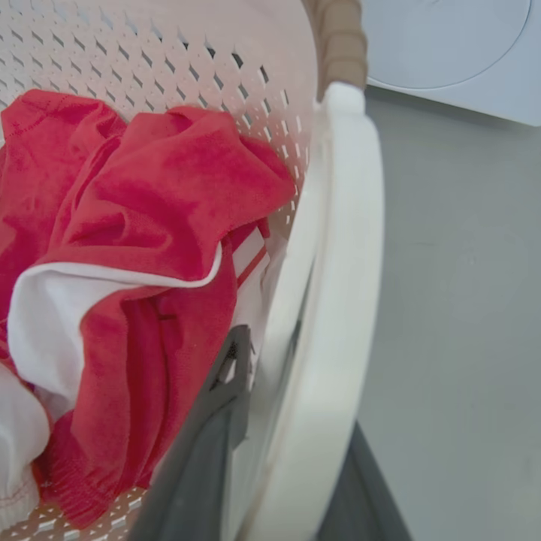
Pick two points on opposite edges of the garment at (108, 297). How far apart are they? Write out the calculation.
Real size: about 15.6 cm
Endpoints: (57, 504), (154, 114)
Size in pixels = sqrt((154 - 57)^2 + (504 - 114)^2) = 402 px
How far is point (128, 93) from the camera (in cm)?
17.5
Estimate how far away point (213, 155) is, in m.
0.135
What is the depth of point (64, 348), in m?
0.124
